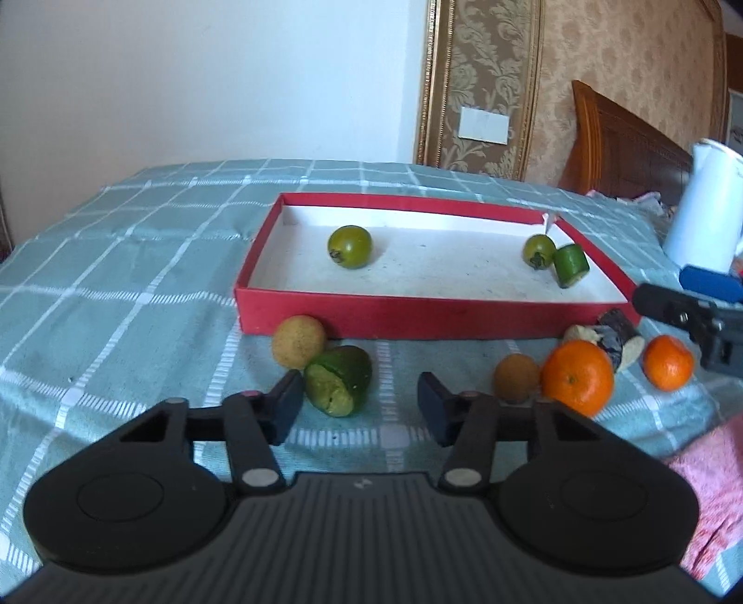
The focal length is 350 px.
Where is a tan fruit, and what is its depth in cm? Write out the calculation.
Location: (298, 341)
Edge pixels: (275, 360), (319, 321)
Span in pixels = √((319 - 275)² + (360 - 321)²) = 59 px
Physical span ≈ 3.1 cm
Distance from the camera = focal length × physical span / span in pixels = 350 × 3.1 / 59 = 18.4 cm
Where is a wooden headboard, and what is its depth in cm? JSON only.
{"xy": [622, 144], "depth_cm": 97.9}
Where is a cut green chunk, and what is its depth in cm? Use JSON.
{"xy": [338, 386], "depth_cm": 14.8}
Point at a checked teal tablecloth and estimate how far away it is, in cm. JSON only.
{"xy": [116, 278], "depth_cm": 24.2}
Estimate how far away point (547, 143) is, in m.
0.990
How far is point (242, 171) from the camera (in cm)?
54.3
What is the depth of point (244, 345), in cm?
19.4
